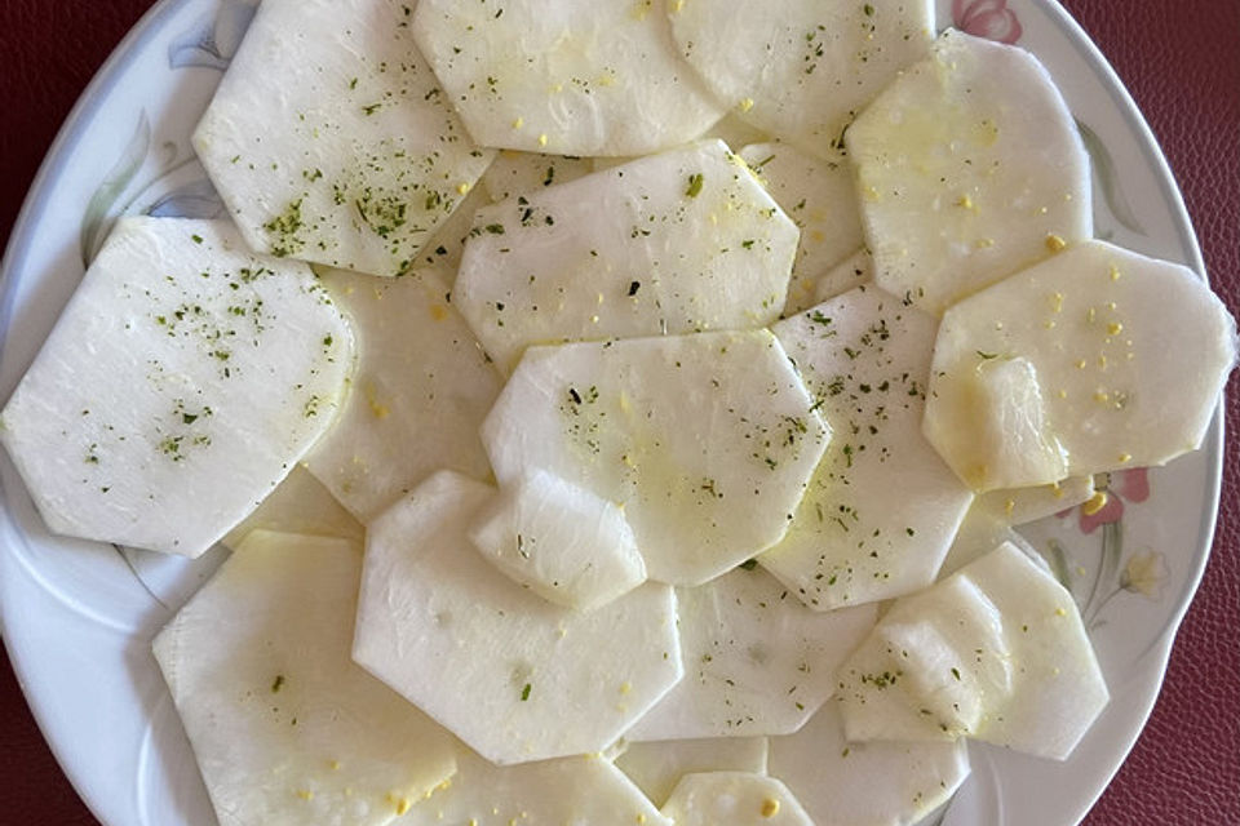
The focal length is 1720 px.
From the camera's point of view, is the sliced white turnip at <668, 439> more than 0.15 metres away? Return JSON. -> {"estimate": true}
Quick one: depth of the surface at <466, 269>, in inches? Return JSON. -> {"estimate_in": 14.1}
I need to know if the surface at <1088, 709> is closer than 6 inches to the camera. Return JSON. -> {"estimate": false}
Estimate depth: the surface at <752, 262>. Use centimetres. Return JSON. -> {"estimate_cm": 36.1}
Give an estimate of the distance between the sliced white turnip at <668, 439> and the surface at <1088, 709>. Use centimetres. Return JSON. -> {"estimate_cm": 11.0}
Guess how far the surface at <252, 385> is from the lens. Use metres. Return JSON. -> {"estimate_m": 0.355}
